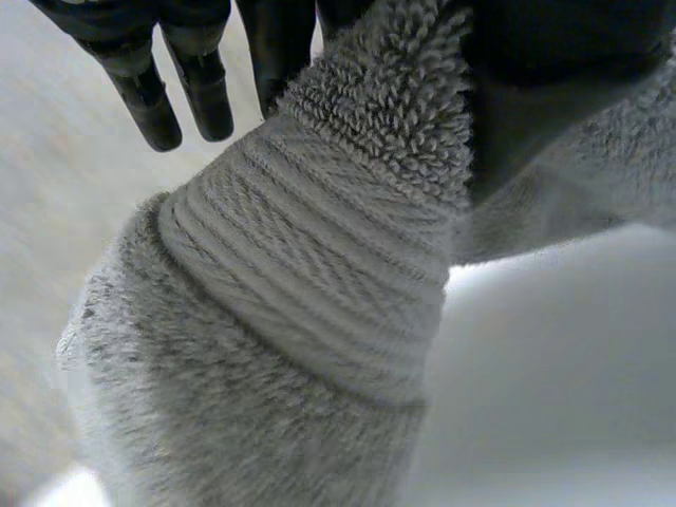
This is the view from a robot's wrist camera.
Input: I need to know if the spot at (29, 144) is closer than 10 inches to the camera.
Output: No
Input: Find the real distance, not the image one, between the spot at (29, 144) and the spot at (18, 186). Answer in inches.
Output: 2.3
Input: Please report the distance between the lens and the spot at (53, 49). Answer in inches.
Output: 22.0
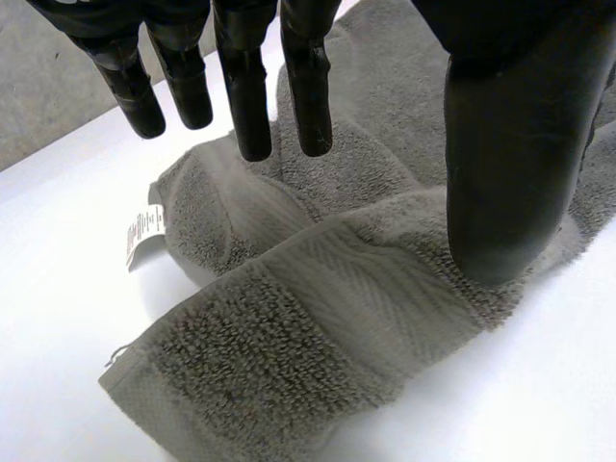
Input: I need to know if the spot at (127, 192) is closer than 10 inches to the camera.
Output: No
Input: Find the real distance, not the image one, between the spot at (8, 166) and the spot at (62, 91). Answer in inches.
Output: 5.5
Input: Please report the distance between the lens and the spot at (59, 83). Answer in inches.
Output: 22.5
